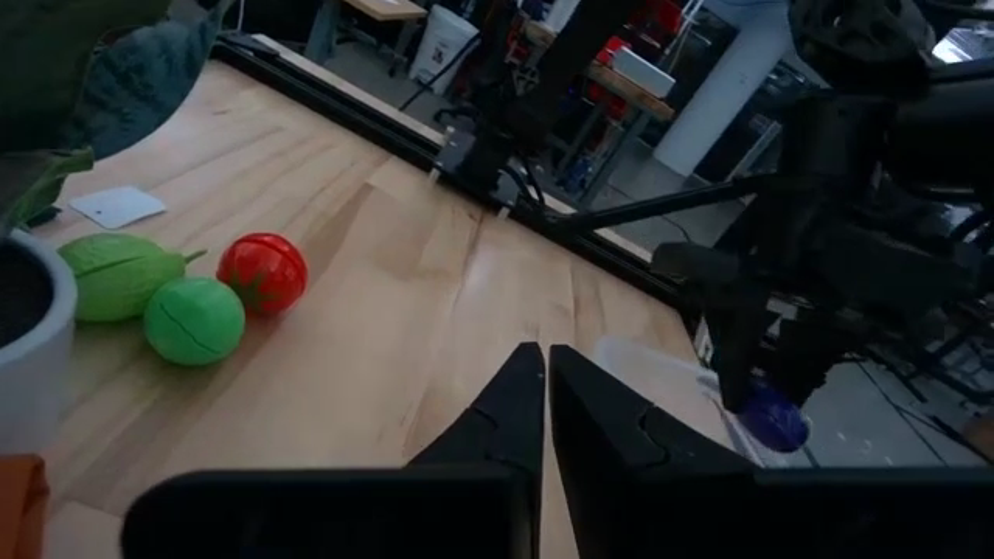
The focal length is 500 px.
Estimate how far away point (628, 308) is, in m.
0.681
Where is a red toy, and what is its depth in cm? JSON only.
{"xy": [260, 266], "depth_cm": 31.4}
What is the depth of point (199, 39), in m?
0.170
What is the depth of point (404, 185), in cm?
62.1
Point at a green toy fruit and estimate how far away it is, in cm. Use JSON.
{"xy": [121, 266], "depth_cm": 26.5}
